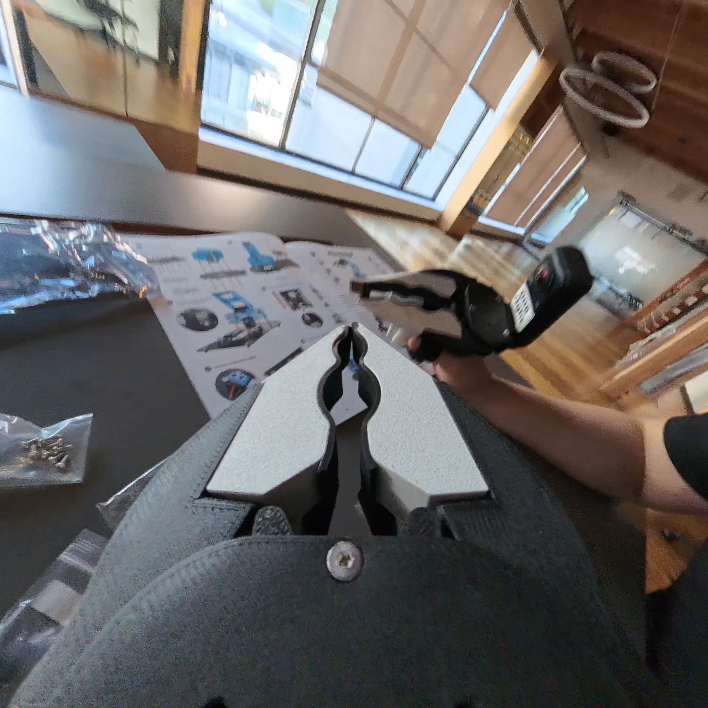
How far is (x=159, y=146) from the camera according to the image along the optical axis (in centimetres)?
228.8

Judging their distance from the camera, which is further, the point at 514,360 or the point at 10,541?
the point at 514,360

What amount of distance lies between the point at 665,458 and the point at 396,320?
352 mm

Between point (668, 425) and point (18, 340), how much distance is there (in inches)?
24.35

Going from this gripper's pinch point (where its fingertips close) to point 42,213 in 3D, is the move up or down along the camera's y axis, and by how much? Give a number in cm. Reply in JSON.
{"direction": "up", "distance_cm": 11.9}

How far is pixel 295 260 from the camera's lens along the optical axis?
1.365 feet

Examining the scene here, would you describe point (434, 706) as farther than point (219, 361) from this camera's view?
No

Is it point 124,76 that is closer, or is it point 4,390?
point 4,390

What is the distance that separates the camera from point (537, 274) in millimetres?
263

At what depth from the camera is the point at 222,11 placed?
7.986 feet

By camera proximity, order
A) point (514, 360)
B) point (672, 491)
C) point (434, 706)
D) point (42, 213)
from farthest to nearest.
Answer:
point (514, 360) > point (672, 491) > point (42, 213) > point (434, 706)

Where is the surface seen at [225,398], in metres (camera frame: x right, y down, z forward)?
(-0.102, 0.035, 0.235)

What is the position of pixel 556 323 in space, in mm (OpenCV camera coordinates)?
(3215, -476, 4704)

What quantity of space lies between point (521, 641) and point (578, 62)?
6.73 meters

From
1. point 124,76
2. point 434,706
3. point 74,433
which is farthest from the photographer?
point 124,76

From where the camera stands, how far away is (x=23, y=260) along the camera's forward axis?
0.22m

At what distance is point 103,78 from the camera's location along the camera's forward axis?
188.0 centimetres

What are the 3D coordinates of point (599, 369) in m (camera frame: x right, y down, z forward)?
(3.468, 0.216, 4.191)

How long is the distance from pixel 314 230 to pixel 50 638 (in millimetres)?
544

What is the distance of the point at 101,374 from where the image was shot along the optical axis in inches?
8.14

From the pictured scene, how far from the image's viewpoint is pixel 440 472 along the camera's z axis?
0.07 m

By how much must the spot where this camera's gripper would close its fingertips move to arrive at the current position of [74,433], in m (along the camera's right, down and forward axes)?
(-0.161, 0.060, 0.019)

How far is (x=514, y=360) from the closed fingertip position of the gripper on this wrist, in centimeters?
358.1

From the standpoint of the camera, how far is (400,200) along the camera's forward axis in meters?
4.95

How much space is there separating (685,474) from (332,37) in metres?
4.11

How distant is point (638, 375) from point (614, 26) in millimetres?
4291

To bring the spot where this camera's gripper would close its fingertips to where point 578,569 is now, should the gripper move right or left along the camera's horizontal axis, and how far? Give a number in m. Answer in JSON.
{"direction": "right", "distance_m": 0.040}
